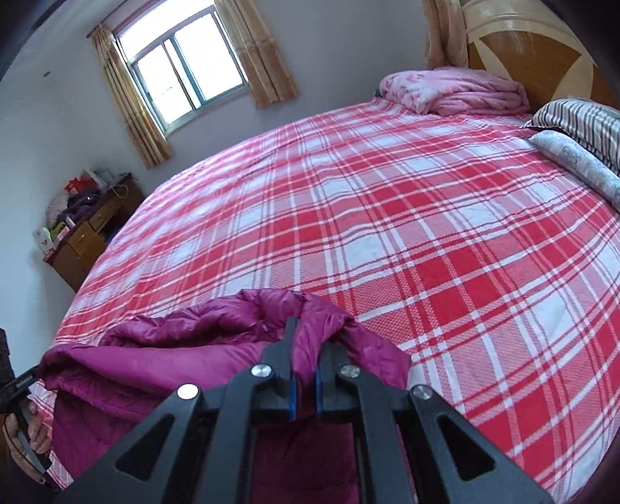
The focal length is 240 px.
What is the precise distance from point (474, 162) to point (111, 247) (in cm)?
118.4

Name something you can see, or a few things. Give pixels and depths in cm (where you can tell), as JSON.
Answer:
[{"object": "bed", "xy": [426, 233], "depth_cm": 24.8}, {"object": "jacket", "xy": [174, 357]}, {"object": "folded pink quilt", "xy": [457, 91], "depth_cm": 47.6}]

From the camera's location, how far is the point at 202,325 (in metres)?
0.21

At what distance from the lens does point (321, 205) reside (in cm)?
36.7

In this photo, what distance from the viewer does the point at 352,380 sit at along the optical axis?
0.07m

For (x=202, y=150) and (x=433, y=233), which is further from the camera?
(x=202, y=150)

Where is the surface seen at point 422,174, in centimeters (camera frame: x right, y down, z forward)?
(19.7, -15.1, 33.7)

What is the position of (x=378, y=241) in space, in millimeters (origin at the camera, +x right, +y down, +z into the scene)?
(88, -28, 266)

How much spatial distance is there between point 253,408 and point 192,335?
18.0 cm

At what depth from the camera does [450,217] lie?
0.823 ft

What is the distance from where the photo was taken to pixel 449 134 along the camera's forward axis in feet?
1.37

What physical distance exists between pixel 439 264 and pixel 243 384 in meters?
0.22

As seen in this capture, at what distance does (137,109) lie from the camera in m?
1.39

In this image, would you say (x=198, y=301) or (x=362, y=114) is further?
(x=362, y=114)

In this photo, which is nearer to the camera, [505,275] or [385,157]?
[505,275]

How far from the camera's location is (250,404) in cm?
6.2

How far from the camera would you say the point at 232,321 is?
203 mm

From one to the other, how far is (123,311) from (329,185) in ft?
1.53
